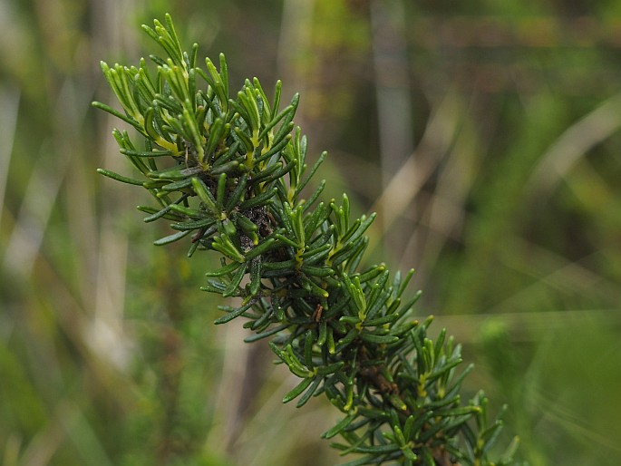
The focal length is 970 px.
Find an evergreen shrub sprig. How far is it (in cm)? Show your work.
Location: (293, 258)
Edges: (144, 26), (456, 461)
Size in pixels = √((456 - 144)² + (461 - 26)²) = 535 px
True size ≈ 11.0 cm
Distance from the camera = focal length × true size / size in pixels = 970 × 11.0 / 535 = 19.9 cm
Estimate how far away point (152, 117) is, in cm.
18.8
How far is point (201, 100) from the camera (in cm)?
19.7
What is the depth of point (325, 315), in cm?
20.2
